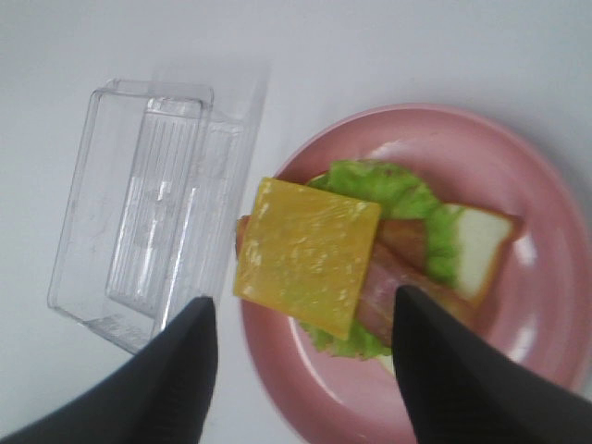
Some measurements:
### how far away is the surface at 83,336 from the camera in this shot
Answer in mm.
About 445 millimeters

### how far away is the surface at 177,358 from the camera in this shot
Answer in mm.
About 88 millimeters

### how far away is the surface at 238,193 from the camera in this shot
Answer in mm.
About 362 millimeters

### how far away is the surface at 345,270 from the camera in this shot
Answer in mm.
About 264 millimeters

